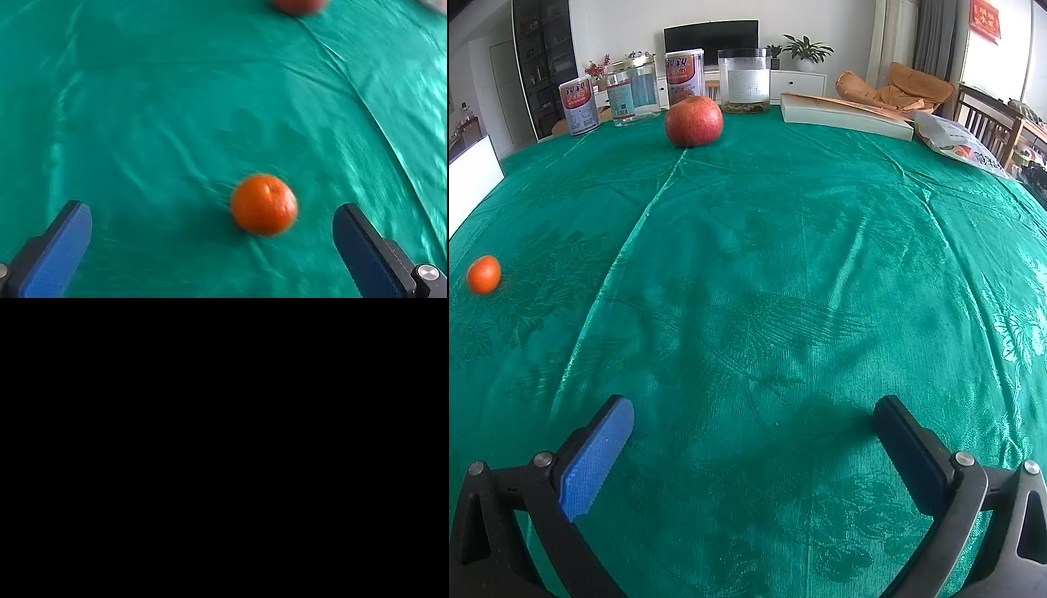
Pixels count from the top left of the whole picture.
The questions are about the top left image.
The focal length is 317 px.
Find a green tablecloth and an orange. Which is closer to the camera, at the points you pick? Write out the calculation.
Green tablecloth: at (163, 85), depth ≈ 23.2 cm
Orange: at (264, 205), depth ≈ 14.9 cm
Comparison: 14.9 < 23.2
Closer: orange
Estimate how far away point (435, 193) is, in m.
0.193
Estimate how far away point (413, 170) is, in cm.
20.6
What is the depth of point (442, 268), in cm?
15.1
